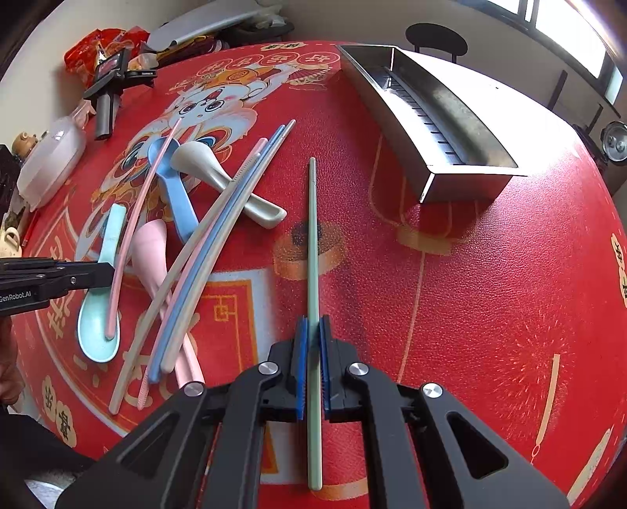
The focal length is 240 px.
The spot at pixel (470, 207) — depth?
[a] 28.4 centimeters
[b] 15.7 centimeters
b

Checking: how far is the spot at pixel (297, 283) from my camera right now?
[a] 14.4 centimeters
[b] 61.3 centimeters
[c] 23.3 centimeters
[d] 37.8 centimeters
a

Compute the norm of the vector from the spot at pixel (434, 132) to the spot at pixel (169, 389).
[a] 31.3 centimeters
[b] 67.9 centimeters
a

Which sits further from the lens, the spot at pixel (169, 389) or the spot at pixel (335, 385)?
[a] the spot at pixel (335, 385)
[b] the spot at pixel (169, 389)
b

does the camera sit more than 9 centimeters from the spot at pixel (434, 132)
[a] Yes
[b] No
a

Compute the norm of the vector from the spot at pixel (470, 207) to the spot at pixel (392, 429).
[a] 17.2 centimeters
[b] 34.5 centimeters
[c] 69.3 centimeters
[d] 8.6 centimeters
a

